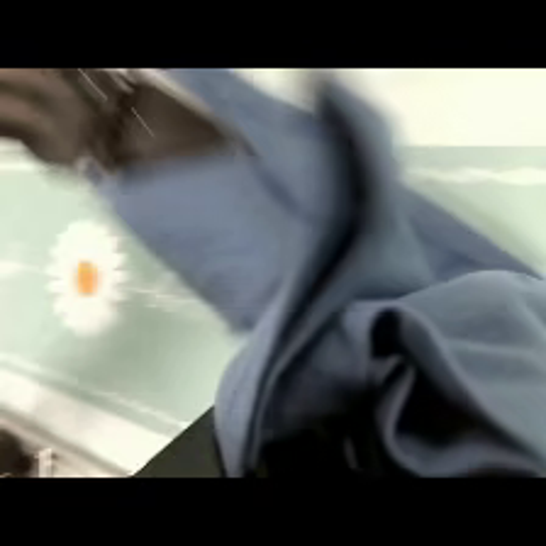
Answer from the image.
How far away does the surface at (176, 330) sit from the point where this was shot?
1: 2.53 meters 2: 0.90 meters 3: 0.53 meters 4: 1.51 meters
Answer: 3
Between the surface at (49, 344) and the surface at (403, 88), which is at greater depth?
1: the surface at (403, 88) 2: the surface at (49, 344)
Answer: 2
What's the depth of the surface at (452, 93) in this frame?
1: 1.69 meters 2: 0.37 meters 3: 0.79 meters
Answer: 2
